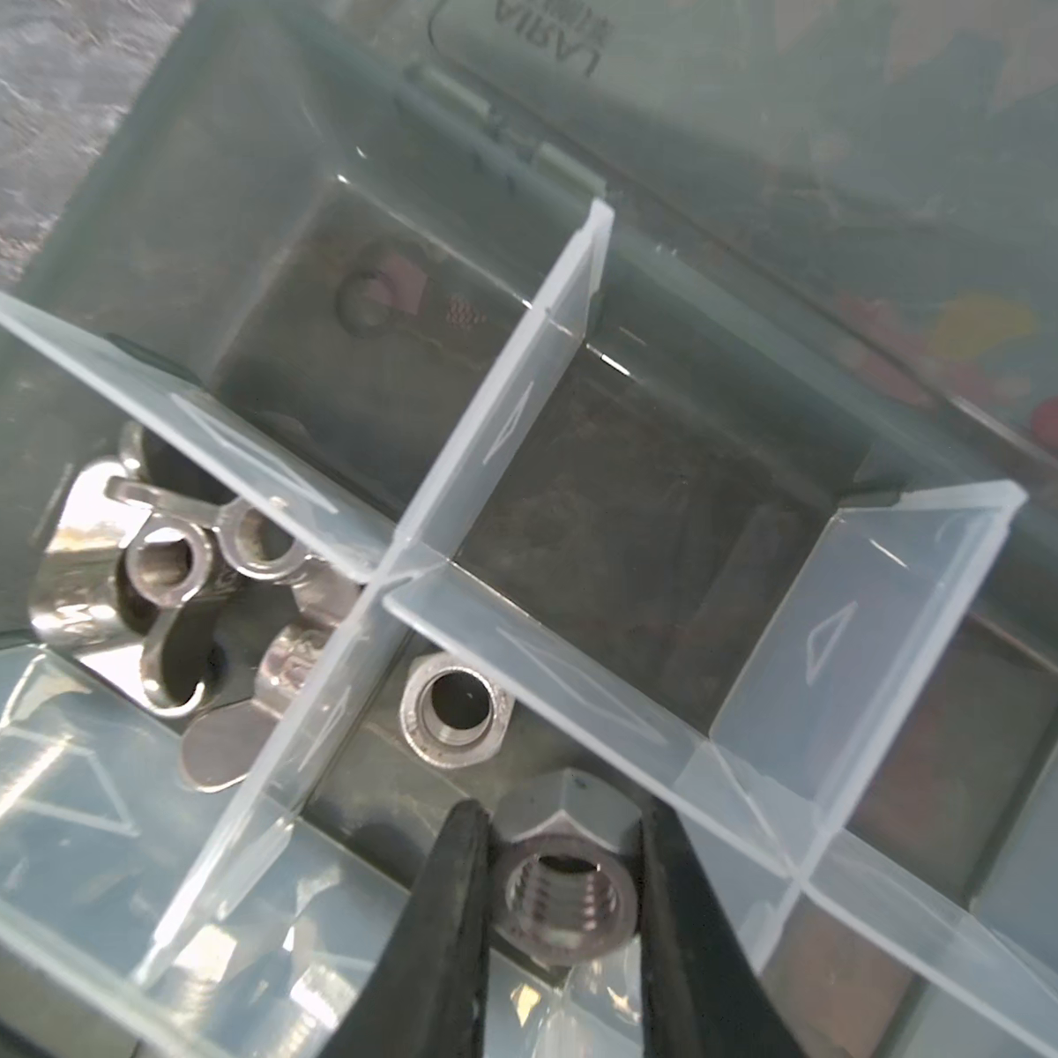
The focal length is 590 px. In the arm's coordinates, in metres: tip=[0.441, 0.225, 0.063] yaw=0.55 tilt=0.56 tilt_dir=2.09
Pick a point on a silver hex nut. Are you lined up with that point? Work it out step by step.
Silver hex nut: at (569, 893)
Going straight down, the gripper lands at: (559, 844)
Gap right in the picture: about 0.002 m
Gap up in the picture: about -0.005 m
Picture right, in the arm's axes = (cos(yaw), sin(yaw)) = (cos(0.55), sin(0.55)) = (0.853, 0.523)
Picture up, in the arm's axes = (-sin(yaw), cos(yaw)) = (-0.523, 0.853)
Move = gap right * picture right + gap up * picture up = 0.002 * (0.853, 0.523) + (-0.005) * (-0.523, 0.853) = (0.004, -0.003) m
Goal = tip + move = (0.441, 0.225) + (0.004, -0.003) = (0.445, 0.222) m
Length of the move = sqrt(0.004^2 + (-0.003)^2) = 0.005 m
Lined up (within 0.02 m)? 0.005 < 0.02, so yes
